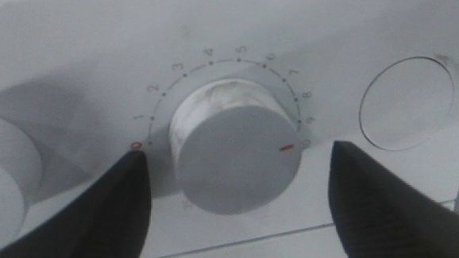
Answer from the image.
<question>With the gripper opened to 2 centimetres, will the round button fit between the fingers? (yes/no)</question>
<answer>no</answer>
